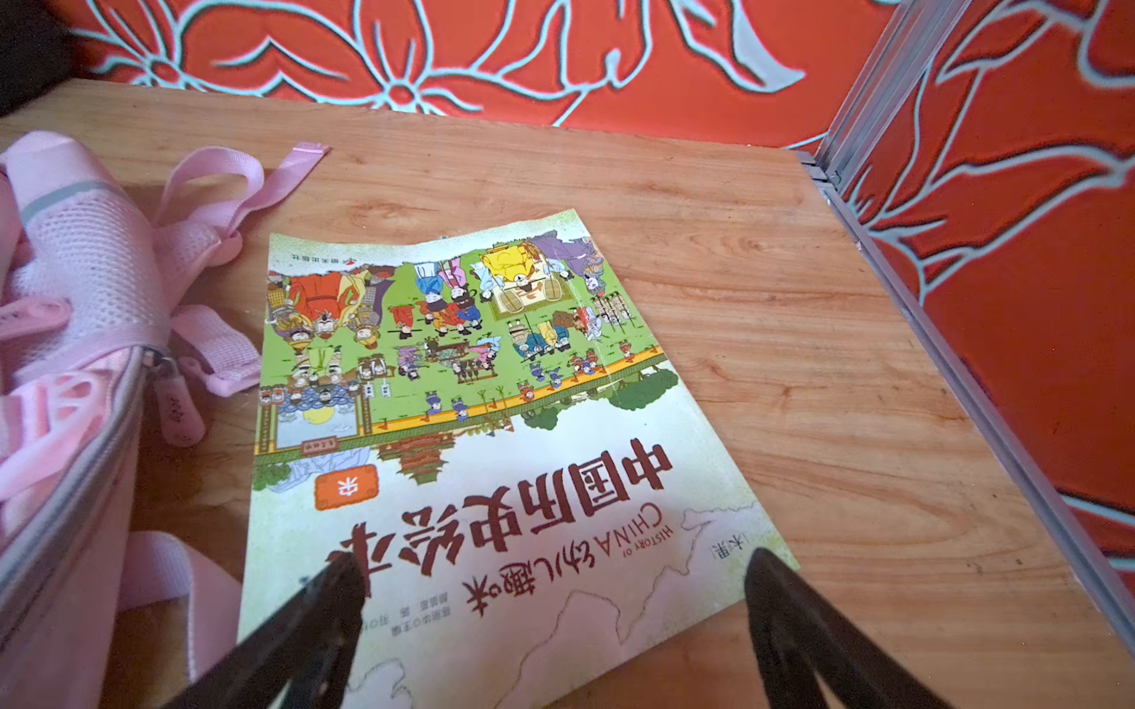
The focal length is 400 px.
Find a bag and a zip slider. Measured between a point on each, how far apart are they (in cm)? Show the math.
Bag: pixel (100, 272), depth ~ 16.4 cm
Zip slider: pixel (183, 426), depth ~ 17.3 cm
Offset across the image ~ 6.7 cm
Depth offset = 17.3 - 16.4 = 0.9 cm
Straight-line distance = sqrt(offset across the image**2 + depth offset**2) = sqrt(6.7**2 + 0.9**2) = 6.8 cm
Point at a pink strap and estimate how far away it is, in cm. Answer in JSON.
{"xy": [230, 355], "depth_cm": 18.8}
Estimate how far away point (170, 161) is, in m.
0.30
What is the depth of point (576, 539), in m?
0.16
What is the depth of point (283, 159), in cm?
31.9
